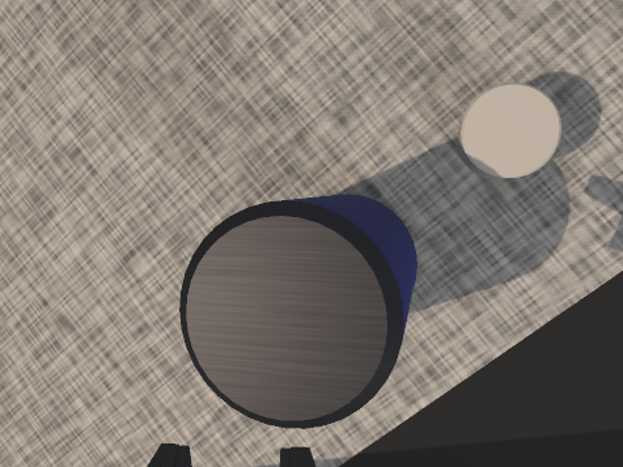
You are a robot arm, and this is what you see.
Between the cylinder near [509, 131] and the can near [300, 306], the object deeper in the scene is the cylinder.
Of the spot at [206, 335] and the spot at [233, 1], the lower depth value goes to the spot at [206, 335].
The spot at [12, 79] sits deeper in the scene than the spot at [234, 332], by 14.7 cm.
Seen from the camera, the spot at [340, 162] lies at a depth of 27.3 cm.
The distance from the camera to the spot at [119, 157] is 29.7 cm.
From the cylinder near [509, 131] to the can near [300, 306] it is 11.3 cm.
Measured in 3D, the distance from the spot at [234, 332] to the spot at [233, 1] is 18.5 cm.
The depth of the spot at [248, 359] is 16.0 cm.
